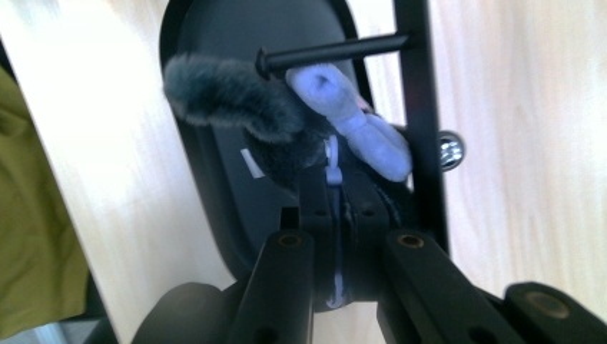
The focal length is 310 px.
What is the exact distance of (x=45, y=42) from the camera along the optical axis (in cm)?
26.5

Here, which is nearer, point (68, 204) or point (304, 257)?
point (304, 257)

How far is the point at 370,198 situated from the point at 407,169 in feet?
0.055

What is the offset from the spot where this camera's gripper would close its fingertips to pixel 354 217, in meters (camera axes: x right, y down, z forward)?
(0.004, 0.005, -0.033)

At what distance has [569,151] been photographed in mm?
264

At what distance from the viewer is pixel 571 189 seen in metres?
0.270

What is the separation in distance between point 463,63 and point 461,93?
2.4 cm

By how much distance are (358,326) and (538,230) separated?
0.627 feet

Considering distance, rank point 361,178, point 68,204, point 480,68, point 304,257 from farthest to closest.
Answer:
point 68,204 > point 480,68 > point 361,178 > point 304,257

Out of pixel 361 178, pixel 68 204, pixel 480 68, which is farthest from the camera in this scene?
pixel 68 204

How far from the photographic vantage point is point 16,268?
34.9cm

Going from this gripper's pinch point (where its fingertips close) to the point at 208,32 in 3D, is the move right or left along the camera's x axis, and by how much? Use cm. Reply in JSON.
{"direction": "left", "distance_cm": 8.7}

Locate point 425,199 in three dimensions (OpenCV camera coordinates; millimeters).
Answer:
(35, 8, 89)

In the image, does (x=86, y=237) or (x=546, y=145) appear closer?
(x=546, y=145)

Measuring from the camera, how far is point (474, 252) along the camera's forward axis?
0.947 feet

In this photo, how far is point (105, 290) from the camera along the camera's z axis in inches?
12.36

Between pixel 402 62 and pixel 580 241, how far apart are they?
0.306 m

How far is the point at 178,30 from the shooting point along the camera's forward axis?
0.254 meters

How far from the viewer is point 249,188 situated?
0.284m

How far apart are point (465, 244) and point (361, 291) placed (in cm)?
25.2

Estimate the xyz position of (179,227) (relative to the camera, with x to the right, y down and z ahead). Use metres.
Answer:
(-0.117, 0.053, 0.296)

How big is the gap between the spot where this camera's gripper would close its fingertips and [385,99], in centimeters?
17.6

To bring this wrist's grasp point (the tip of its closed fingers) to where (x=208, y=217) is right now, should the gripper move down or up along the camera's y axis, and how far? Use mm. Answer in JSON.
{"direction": "down", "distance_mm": 36}

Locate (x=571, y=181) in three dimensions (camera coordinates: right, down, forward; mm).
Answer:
(234, 8, 269)

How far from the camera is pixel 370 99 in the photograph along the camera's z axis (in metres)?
0.260

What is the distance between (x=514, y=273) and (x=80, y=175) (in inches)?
16.42

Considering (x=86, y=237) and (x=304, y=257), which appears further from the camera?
(x=86, y=237)
